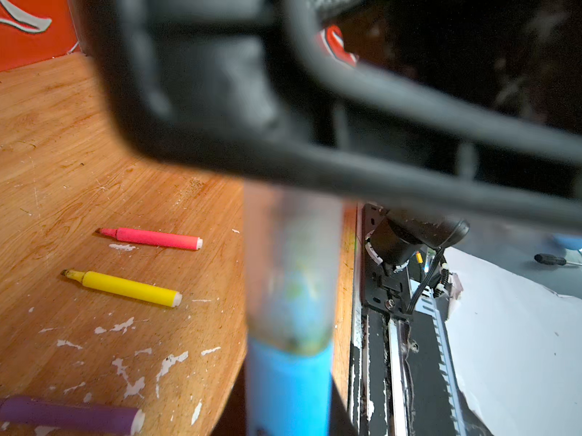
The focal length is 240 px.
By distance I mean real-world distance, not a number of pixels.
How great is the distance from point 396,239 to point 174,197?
0.325 m

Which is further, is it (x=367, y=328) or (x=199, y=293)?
(x=367, y=328)

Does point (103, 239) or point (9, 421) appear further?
point (103, 239)

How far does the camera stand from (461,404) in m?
0.291

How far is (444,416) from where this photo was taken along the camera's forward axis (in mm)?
74

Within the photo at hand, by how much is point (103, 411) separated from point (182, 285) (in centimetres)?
23.5

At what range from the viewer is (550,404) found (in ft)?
1.065

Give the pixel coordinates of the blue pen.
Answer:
[288, 380]

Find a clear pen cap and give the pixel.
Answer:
(292,264)

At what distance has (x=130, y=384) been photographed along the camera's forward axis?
0.226ft

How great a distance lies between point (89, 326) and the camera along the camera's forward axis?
22.9 centimetres

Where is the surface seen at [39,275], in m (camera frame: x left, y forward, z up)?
(0.260, 0.242, -0.056)

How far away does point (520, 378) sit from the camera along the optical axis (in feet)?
1.100

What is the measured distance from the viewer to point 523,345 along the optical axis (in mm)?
371

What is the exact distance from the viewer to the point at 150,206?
33.3cm

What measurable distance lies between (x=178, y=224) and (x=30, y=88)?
1.322 feet

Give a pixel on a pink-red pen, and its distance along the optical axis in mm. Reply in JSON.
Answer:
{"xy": [154, 238], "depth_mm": 293}

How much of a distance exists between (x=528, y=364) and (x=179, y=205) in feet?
1.716

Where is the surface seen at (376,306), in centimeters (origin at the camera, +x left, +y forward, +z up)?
(-11.2, 33.6, -10.9)
